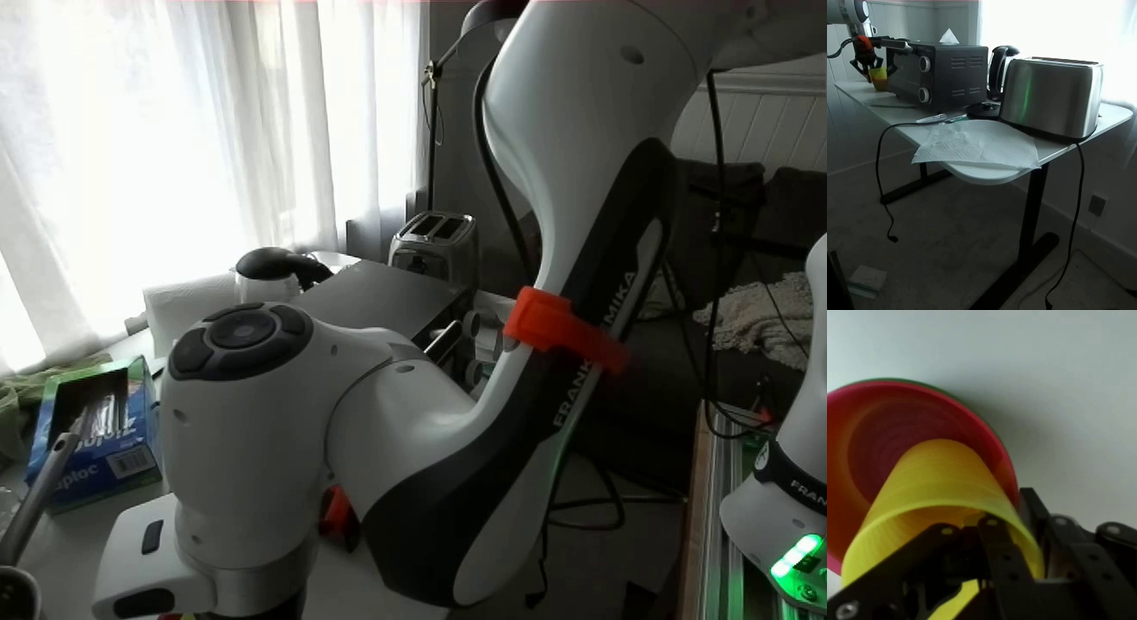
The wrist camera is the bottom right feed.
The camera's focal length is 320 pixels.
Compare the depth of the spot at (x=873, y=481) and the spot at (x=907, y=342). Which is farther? spot at (x=873, y=481)
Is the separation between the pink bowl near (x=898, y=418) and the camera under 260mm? yes
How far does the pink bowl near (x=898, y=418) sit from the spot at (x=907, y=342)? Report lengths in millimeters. 43
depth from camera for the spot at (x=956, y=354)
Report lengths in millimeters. 174
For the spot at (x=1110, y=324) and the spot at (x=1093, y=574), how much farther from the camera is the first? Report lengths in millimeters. 80
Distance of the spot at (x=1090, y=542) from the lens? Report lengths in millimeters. 108
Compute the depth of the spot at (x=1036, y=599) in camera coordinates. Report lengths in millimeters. 77
